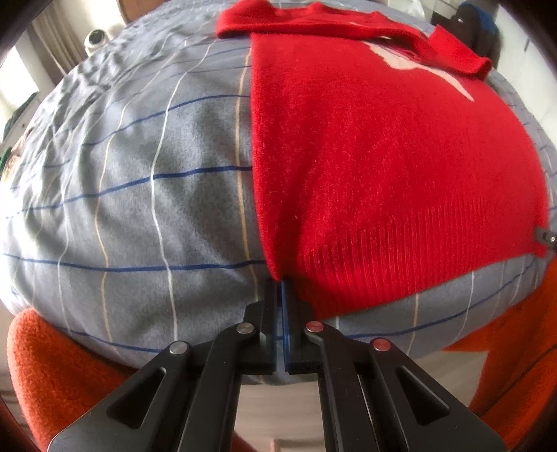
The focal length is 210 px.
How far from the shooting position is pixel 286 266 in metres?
0.10

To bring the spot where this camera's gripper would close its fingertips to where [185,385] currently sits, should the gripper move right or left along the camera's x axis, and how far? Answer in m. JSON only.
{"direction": "left", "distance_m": 0.030}

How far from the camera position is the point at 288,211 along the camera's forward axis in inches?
4.08

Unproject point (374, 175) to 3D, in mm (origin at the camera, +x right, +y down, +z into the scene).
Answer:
(50, -28, 100)

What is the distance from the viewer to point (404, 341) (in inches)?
3.68

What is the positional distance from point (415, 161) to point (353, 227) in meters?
0.06

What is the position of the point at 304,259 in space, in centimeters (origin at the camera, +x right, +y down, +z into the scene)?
(1.3, 1.4, 10.2)

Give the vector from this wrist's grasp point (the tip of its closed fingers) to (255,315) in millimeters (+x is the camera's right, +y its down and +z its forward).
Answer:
(-9, 1, -44)

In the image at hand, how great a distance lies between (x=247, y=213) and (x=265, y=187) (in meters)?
0.02

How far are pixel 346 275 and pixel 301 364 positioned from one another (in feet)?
0.17

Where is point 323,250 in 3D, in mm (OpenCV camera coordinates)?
(22, 9, 100)

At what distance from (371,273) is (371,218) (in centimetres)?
2.7

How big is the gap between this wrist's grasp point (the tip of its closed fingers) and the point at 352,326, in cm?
5.3

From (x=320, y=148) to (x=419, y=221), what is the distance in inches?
2.59

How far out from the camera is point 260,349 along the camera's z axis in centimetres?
6.8

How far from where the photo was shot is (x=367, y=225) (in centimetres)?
9.7

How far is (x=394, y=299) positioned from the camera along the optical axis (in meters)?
0.10

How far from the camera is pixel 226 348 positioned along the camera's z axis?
2.56 inches

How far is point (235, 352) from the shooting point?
64mm

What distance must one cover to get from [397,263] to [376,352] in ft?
0.17

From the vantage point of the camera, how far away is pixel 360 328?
9.9 cm
